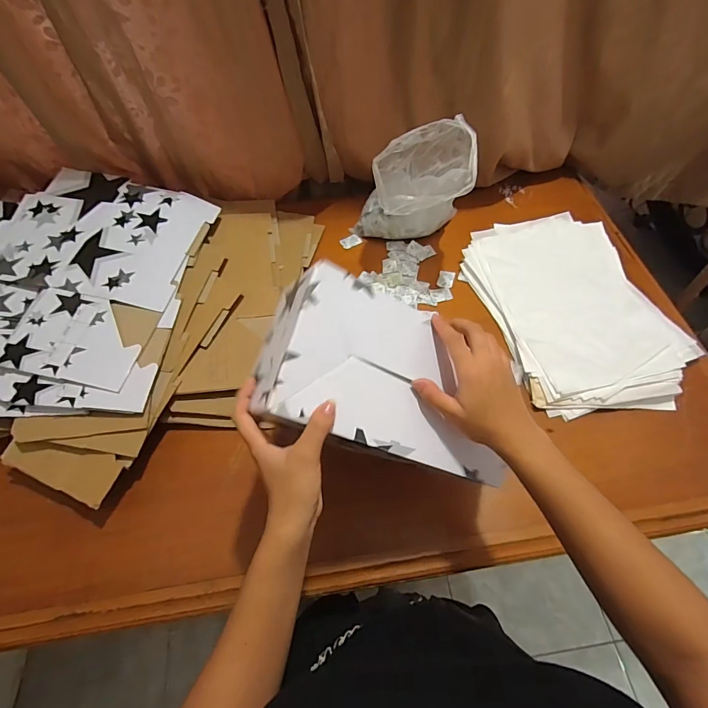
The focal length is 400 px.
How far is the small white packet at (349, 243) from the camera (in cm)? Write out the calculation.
Endpoints: (342, 247), (360, 237)
Physical size ≈ 4.4 cm
Size in pixels = √((360 − 342)² + (247 − 237)²) = 21 px
Distance = focal length × physical size ÷ size in pixels = 400 × 4.4 ÷ 21 = 83.8 cm
